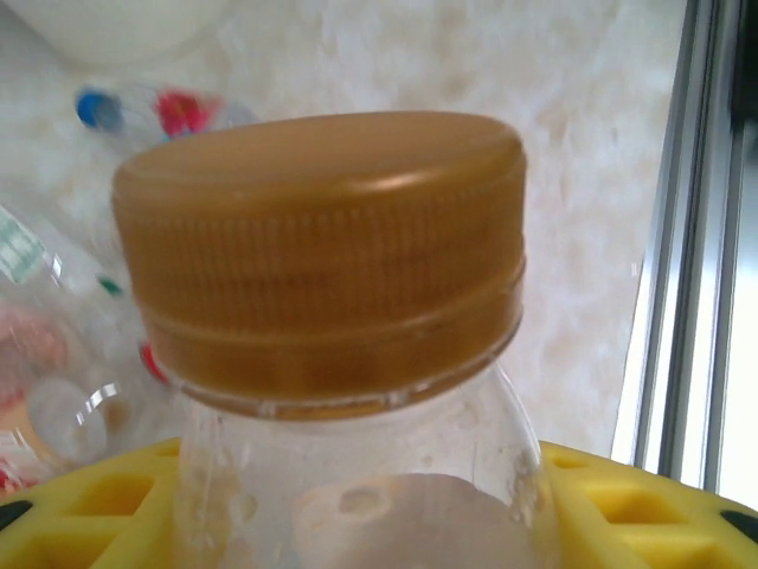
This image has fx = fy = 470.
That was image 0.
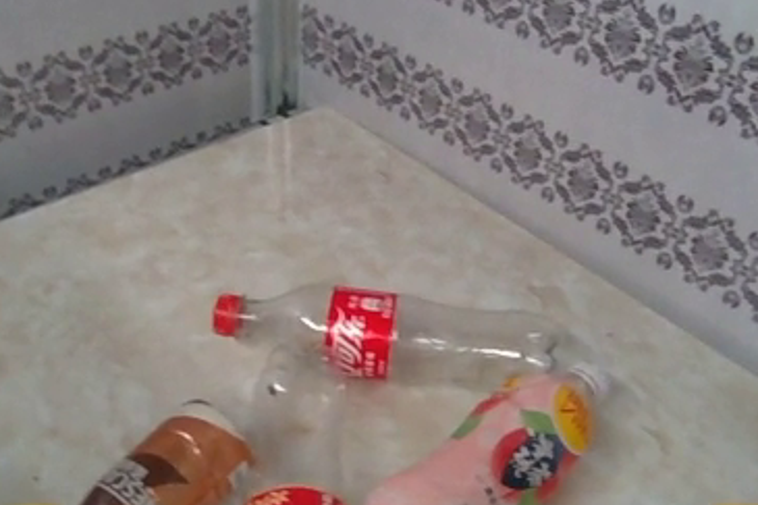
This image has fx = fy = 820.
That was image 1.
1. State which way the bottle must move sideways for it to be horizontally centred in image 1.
Right
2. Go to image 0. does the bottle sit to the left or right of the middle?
Left
